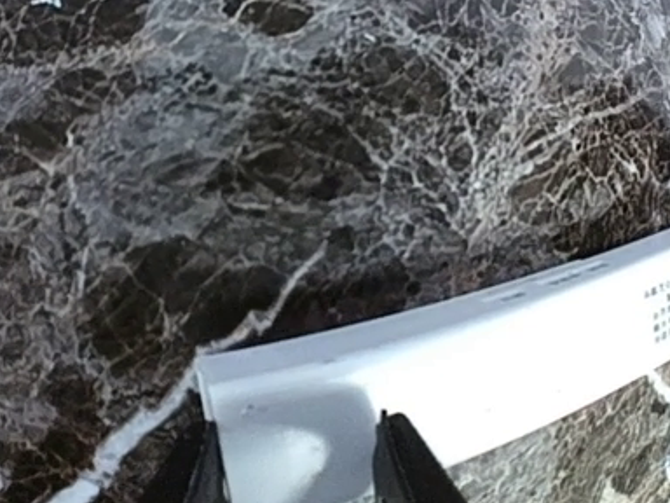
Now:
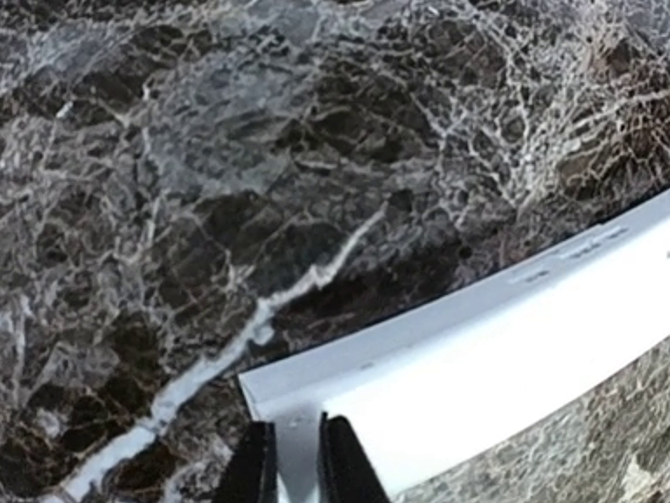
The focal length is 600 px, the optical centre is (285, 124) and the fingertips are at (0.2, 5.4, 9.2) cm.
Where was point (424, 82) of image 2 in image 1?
[362, 114]
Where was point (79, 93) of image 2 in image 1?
[2, 142]
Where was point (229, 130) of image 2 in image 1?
[156, 174]
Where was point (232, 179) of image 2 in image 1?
[162, 224]
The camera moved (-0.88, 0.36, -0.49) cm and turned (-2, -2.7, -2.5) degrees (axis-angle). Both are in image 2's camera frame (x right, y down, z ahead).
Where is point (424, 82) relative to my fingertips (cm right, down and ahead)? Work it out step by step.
Match in image 1: (362, 114)
Lens distortion: too large to triangulate
Estimated depth ≈ 13.7 cm
Right of the camera = (x − centre x) × depth ÷ focal length = (424 − 285) × 13.7 ÷ 600 = 3.2 cm
Down from the camera = (y − centre y) × depth ÷ focal length = (82 − 124) × 13.7 ÷ 600 = -1.0 cm
From the fingertips = (right, down, depth) − fingertips = (3.2, -1.0, 13.7) − (0.2, 5.4, 9.2) = (3.0, -6.4, 4.5) cm
Between the fingers? no
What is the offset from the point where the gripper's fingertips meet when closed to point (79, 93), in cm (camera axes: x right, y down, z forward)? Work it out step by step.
Match in image 1: (2, 142)
Lens distortion: too large to triangulate
Estimated depth ≈ 11.7 cm
Right of the camera ≈ -4.2 cm
Down from the camera ≈ -0.6 cm
From the fingertips = (right, down, depth) − fingertips = (-4.2, -0.6, 11.7) − (0.2, 5.4, 9.2) = (-4.4, -6.0, 2.5) cm
Between the fingers? no
